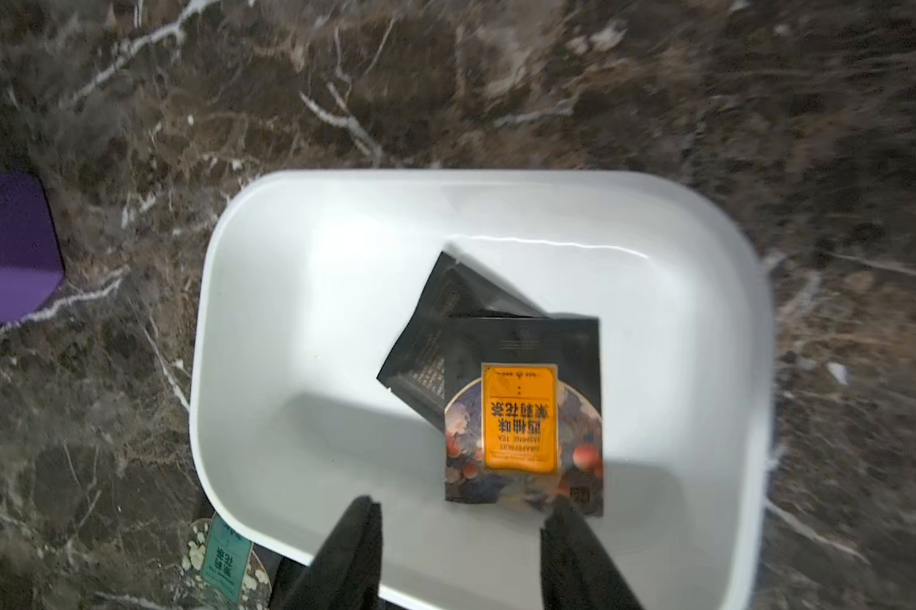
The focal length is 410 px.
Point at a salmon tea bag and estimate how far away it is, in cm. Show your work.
Pixel: (524, 425)
Opposite edges: (444, 419), (601, 414)
Size in pixels = sqrt((601 - 444)^2 + (419 - 414)^2) = 157 px
True size: about 7.6 cm
Depth = focal length * true size / size in pixels = 410 * 7.6 / 157 = 19.8 cm
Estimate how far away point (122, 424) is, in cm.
32.6
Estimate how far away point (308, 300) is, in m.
0.25
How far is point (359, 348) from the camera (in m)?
0.24
